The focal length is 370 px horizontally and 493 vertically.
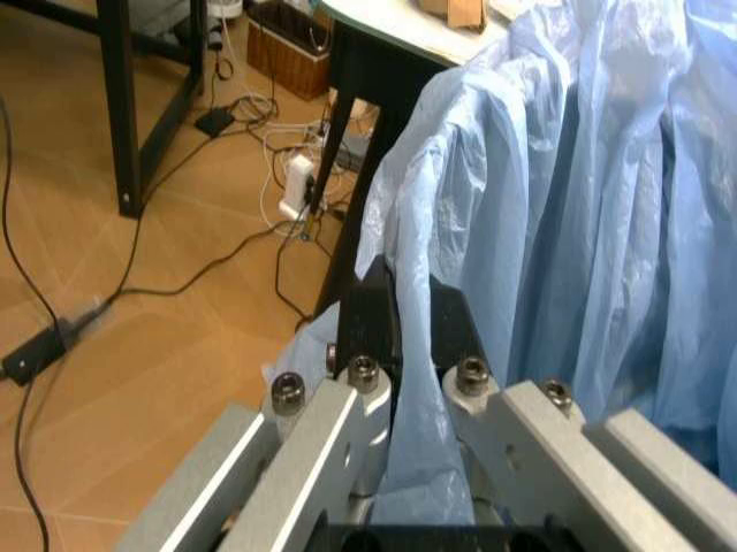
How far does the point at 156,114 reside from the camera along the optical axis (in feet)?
4.778

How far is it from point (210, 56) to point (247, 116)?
1.441 ft

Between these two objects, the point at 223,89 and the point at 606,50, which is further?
the point at 223,89

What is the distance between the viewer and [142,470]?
0.753 m

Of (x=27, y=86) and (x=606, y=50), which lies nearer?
(x=606, y=50)

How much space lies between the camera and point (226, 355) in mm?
958

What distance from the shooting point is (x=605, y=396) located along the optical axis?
0.541 feet

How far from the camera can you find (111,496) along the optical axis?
28.02 inches

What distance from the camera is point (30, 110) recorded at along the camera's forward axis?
124.8cm

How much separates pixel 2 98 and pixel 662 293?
180.3 centimetres

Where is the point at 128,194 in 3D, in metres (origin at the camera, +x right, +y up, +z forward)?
(-0.698, 0.184, 1.066)

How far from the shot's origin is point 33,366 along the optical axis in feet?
2.549

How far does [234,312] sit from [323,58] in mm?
1208

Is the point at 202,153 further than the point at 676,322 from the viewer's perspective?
Yes

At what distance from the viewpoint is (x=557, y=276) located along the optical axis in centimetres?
16.3

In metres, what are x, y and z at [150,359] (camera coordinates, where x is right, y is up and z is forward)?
(-0.529, -0.145, 0.890)

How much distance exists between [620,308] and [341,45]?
23.1cm

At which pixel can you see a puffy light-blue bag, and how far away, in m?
(575, 230), 0.157 m
